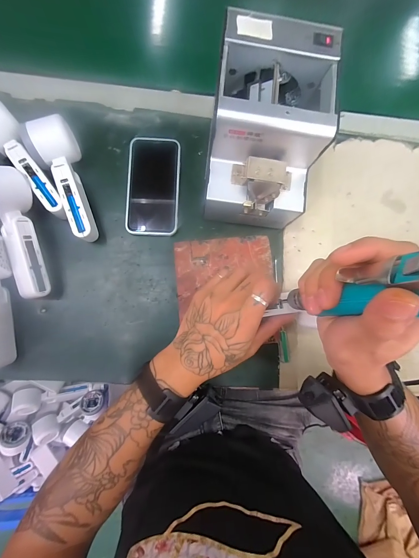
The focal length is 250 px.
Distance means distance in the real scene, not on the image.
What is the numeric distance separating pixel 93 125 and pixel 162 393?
15.00 inches

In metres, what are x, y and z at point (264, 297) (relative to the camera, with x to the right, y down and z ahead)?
(0.055, 0.019, 0.252)

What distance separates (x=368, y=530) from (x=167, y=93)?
1.57 meters

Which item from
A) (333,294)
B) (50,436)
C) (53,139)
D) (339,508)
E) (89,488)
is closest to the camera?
(333,294)

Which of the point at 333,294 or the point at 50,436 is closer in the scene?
the point at 333,294

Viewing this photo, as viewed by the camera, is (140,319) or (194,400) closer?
(194,400)

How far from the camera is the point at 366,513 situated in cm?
99.1

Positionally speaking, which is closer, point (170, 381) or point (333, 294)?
point (333, 294)

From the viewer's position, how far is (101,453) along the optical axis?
0.878 ft

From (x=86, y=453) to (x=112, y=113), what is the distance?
44.5 centimetres

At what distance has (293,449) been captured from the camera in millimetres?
487

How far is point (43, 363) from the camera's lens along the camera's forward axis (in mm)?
340

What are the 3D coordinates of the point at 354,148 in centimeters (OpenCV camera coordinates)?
(23.2, -21.0, 40.7)

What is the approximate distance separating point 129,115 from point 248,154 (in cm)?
20.5

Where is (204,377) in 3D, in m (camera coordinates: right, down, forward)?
(-0.005, 0.107, 0.278)

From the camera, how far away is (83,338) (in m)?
0.35

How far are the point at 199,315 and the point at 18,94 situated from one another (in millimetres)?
410

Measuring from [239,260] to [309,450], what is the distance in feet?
3.49

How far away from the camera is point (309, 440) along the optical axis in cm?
103.6

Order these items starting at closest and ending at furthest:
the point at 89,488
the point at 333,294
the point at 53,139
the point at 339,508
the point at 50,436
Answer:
the point at 333,294 < the point at 89,488 < the point at 53,139 < the point at 50,436 < the point at 339,508

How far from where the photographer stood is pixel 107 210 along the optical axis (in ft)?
1.22

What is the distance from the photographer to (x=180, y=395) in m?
0.28

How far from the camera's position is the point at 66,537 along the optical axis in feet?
0.82
